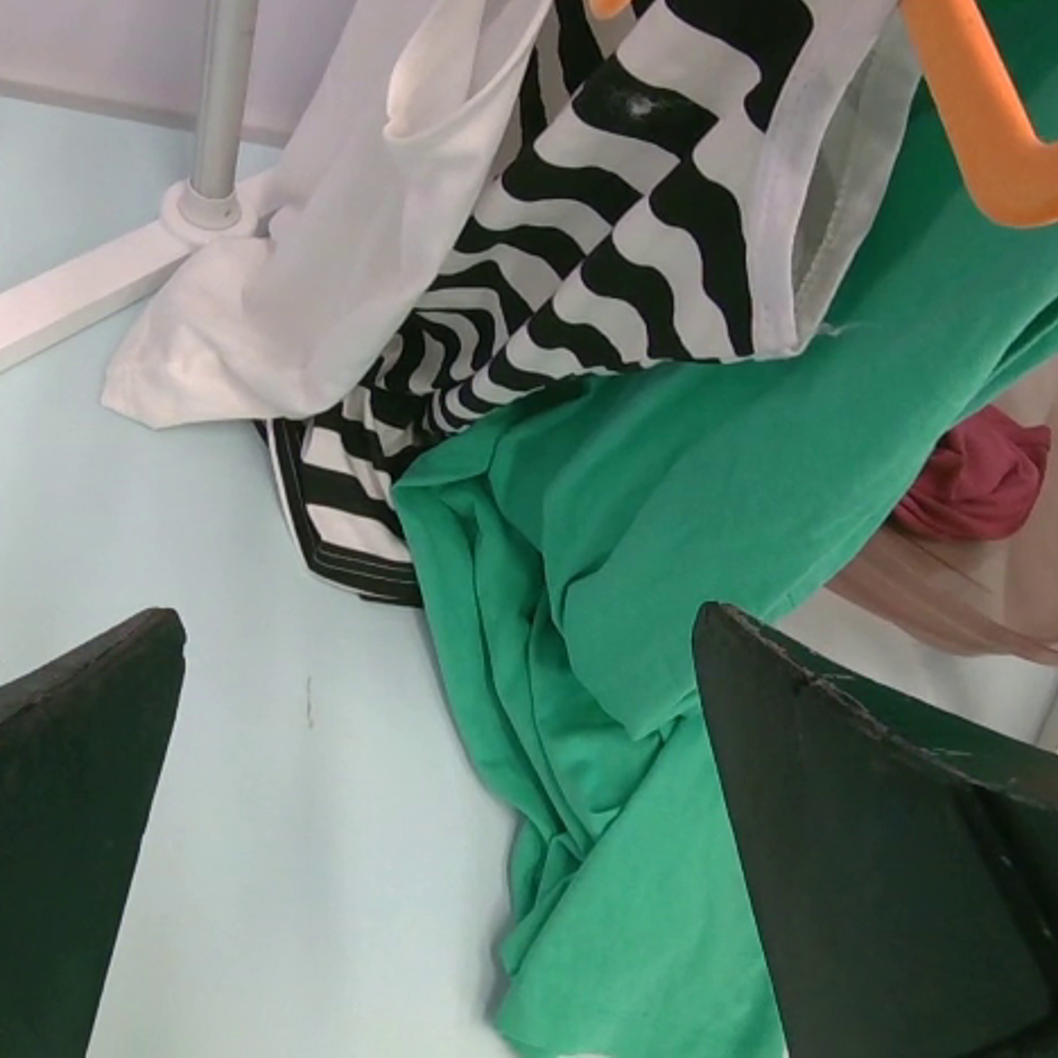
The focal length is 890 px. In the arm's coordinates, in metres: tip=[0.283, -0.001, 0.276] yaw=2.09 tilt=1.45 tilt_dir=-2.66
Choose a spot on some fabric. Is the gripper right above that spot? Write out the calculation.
Fabric: pixel (681, 204)
Going straight down, the gripper lands at: (285, 895)
Error right in the image ≈ 0.070 m
Error up in the image ≈ 0.137 m
Image right, in the arm's axes = (cos(yaw), sin(yaw)) = (cos(2.09), sin(2.09)) = (-0.496, 0.868)
Image up, in the arm's axes = (-sin(yaw), cos(yaw)) = (-0.868, -0.496)
Move = error right * image right + error up * image up = 0.070 * (-0.496, 0.868) + 0.137 * (-0.868, -0.496) = (-0.154, -0.007) m
Target = tip + move = (0.283, -0.001) + (-0.154, -0.007) = (0.129, -0.008) m
Length of the move = sqrt((-0.154)^2 + (-0.007)^2) = 0.154 m
Lined up (within 0.02 m)? 0.154 >= 0.02, so no
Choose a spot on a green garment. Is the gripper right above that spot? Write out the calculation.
Green garment: pixel (606, 505)
Going straight down, the gripper lands at: (285, 895)
Error right in the image ≈ 0.105 m
Error up in the image ≈ 0.131 m
Image right, in the arm's axes = (cos(yaw), sin(yaw)) = (cos(2.09), sin(2.09)) = (-0.496, 0.868)
Image up, in the arm's axes = (-sin(yaw), cos(yaw)) = (-0.868, -0.496)
Move = error right * image right + error up * image up = 0.105 * (-0.496, 0.868) + 0.131 * (-0.868, -0.496) = (-0.166, 0.026) m
Target = tip + move = (0.283, -0.001) + (-0.166, 0.026) = (0.117, 0.025) m
Length of the move = sqrt((-0.166)^2 + 0.026^2) = 0.168 m
Lined up (within 0.02 m)? 0.168 >= 0.02, so no
